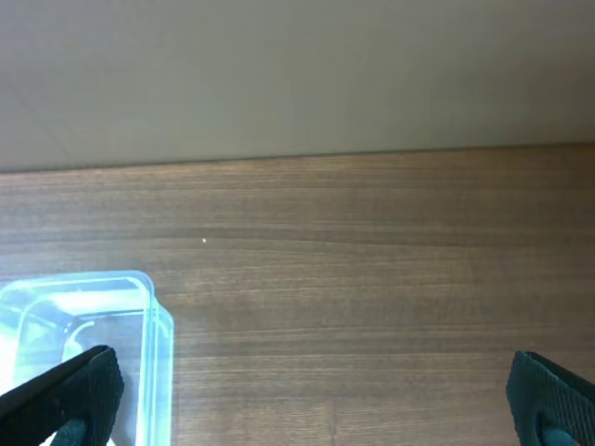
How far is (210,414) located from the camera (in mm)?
387

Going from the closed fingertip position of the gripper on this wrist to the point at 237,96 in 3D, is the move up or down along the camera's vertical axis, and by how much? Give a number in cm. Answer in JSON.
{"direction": "up", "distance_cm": 16.3}

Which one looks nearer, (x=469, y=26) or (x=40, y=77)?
(x=469, y=26)

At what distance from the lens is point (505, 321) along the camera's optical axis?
422mm

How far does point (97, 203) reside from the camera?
19.04 inches

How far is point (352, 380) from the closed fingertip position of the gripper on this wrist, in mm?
331

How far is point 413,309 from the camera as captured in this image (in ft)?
1.405

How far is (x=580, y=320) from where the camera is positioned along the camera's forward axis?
421 mm

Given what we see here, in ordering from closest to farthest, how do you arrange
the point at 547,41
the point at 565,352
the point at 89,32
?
the point at 89,32
the point at 547,41
the point at 565,352

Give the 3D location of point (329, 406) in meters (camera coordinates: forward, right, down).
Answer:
(0.388, 0.031, 0.178)

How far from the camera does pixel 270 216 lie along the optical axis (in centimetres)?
47.6

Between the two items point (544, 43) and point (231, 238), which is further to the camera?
point (231, 238)

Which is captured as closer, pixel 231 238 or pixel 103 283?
pixel 103 283

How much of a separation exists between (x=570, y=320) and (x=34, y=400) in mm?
496

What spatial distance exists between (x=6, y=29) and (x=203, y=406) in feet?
1.202

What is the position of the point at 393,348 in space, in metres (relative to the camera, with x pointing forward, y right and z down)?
(0.411, 0.099, 0.130)

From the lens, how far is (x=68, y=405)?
0.078 meters

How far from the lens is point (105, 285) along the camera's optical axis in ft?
1.118

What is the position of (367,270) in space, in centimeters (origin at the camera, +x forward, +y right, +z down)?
(44.7, 7.9, 5.3)

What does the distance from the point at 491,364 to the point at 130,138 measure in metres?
0.461

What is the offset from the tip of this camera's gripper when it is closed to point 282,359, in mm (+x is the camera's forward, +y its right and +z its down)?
(312, -19, 104)

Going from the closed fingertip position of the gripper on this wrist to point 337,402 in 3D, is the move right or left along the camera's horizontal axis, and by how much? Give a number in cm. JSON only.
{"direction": "right", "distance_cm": 3.6}

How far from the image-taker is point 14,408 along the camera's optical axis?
6.5cm

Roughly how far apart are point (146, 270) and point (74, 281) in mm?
112

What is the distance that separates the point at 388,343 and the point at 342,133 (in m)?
0.243

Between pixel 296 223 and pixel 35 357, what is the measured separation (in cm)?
30.0

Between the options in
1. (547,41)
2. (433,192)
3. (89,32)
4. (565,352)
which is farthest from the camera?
(433,192)
